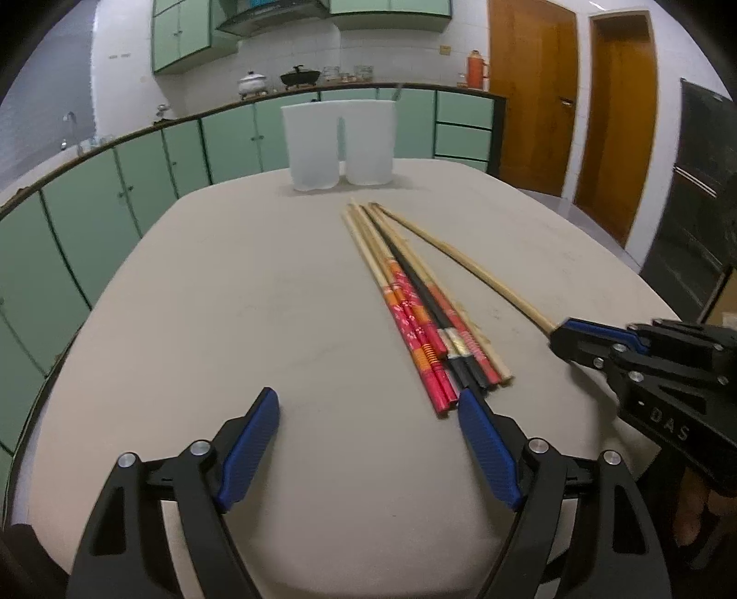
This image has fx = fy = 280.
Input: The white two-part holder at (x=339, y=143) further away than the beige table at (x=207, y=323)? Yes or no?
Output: yes
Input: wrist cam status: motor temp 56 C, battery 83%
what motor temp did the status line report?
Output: The motor temp was reported as 56 C.
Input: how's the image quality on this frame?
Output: It's evenly lit but a bit soft, with wide-angle distortion and dark corners.
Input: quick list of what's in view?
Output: Chopsticks, white twin holder, table, cabinets, pots, doors, grippers
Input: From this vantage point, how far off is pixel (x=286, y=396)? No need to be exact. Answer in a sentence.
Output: I'd say 126 mm.
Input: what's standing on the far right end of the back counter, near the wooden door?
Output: An orange-red flask or jug
